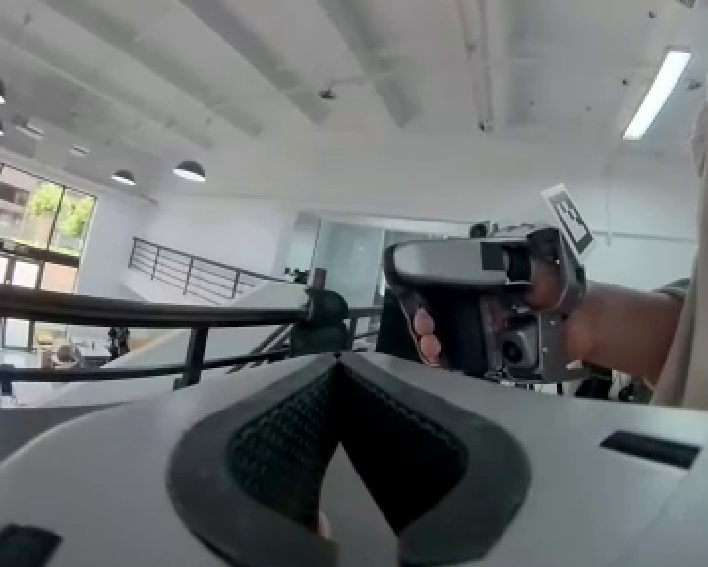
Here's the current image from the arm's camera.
**Tell me the distance from the camera to the point at <124, 6>. In m, please.**
about 1.9 m

**Measure the straight-line distance from the point at <325, 132> to the point at <260, 125>. In m, please.**
about 1.4 m

**Could you estimate how far the point at <260, 125> is from the camera in m?**
about 4.7 m

**I'd like to know which is nearer the camera: the point at <227, 217> or the point at <488, 205>.**
the point at <488, 205>

**I'd like to know the distance between the point at <488, 205> and the point at <71, 85>. In m, please.**
about 6.9 m

**Measure the straight-line distance from the point at <124, 6> to the point at <602, 264>. In m, please.**
about 6.4 m

